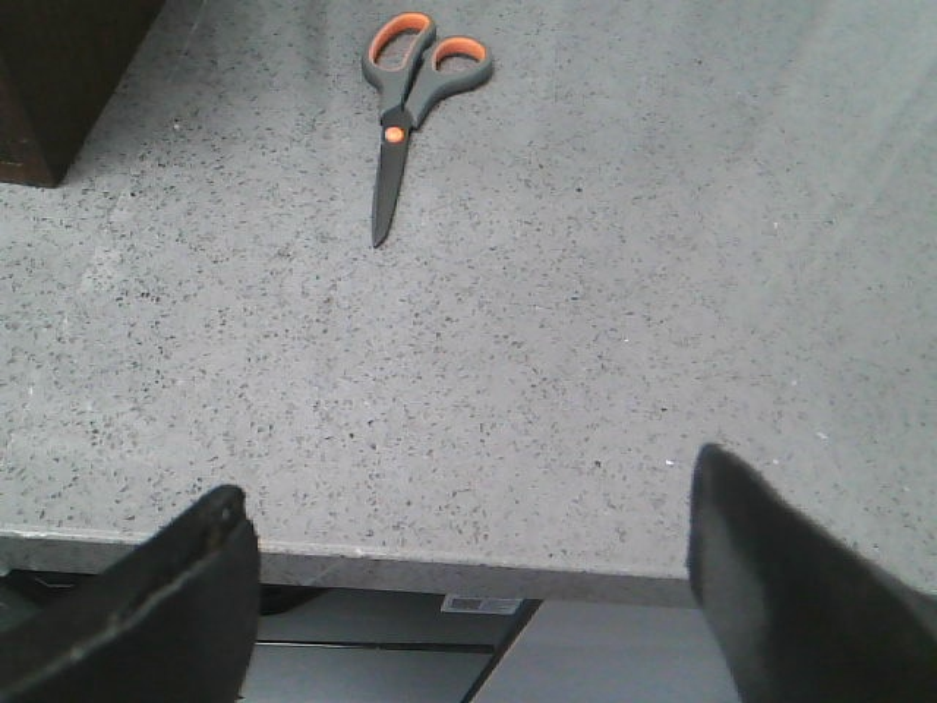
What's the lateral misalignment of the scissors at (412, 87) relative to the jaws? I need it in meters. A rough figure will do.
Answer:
Left by 0.04 meters
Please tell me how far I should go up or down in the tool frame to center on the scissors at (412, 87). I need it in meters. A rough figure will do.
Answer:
Up by 0.06 meters
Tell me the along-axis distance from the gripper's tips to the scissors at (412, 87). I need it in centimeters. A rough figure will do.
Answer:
36 centimeters
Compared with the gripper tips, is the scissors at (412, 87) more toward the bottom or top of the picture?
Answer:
Top
